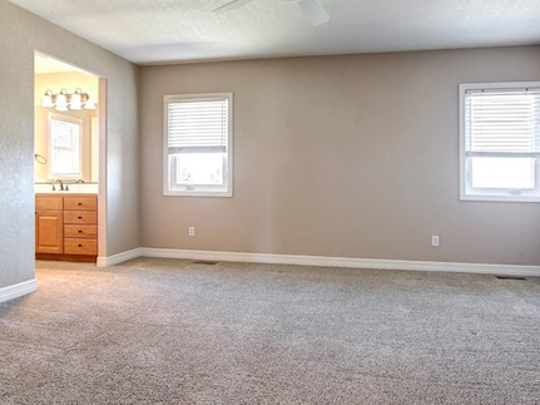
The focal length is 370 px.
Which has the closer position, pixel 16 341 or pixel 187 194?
pixel 16 341

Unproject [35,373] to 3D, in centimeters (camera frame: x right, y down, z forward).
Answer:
(-128, 93, 218)

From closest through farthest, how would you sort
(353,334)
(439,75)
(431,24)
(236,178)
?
(353,334) → (431,24) → (439,75) → (236,178)

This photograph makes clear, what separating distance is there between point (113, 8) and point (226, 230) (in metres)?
2.82

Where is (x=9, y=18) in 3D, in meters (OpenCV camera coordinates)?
(-2.31, -1.65, 3.34)

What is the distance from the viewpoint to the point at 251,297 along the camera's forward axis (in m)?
3.42

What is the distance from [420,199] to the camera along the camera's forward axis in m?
4.29

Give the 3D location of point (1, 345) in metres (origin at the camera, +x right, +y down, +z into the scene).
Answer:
(-1.71, 0.91, 2.56)

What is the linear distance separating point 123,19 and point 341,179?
116 inches

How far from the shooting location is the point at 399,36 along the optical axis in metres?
3.78

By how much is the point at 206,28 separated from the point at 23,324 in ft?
9.99

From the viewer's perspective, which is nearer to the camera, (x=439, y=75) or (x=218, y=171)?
(x=439, y=75)

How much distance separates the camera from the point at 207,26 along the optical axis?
3708 millimetres

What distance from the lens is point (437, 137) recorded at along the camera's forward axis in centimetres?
419

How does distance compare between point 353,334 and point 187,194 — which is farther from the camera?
point 187,194

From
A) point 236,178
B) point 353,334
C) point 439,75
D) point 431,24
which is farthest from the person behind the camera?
point 236,178

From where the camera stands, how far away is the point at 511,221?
4039mm

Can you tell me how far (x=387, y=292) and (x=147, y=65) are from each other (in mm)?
4281

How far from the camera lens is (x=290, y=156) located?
468cm

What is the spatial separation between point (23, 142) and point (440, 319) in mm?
3970

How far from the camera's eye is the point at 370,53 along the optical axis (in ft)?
14.2

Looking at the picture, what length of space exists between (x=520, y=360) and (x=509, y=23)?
10.1 ft

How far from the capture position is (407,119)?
426 centimetres
